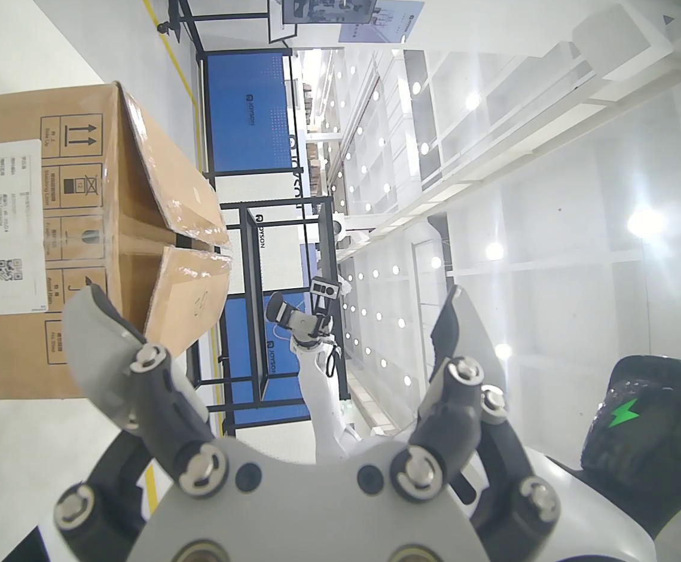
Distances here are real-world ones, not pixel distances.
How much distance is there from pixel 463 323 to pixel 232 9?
3706 millimetres

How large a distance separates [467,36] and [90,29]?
148.94 inches

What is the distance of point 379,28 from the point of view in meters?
2.967

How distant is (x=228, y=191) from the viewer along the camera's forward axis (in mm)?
3110

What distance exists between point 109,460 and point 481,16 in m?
4.452

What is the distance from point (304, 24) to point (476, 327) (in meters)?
3.574

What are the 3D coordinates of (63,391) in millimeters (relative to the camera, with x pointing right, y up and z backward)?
(-188, -76, -169)

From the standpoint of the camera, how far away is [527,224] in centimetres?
459.9

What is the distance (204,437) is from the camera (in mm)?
66

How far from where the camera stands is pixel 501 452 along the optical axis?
0.074m

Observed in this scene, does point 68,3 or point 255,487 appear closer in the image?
point 255,487

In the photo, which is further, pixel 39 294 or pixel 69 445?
pixel 69 445

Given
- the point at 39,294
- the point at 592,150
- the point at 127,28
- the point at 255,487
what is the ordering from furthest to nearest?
1. the point at 592,150
2. the point at 127,28
3. the point at 39,294
4. the point at 255,487

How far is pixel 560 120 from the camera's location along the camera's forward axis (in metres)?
3.883

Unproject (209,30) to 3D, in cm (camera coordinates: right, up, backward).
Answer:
(-134.5, 261.8, -268.8)

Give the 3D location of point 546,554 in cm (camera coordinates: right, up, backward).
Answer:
(22.3, -29.3, -29.9)

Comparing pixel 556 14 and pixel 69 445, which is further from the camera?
pixel 556 14

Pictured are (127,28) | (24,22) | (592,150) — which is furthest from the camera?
(592,150)

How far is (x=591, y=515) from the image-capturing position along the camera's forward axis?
1.100 feet

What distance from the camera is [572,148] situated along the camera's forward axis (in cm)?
409.1

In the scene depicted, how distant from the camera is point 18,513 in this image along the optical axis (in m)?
0.226

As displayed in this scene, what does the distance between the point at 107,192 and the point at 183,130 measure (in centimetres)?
299.1

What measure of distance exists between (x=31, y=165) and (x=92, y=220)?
57mm
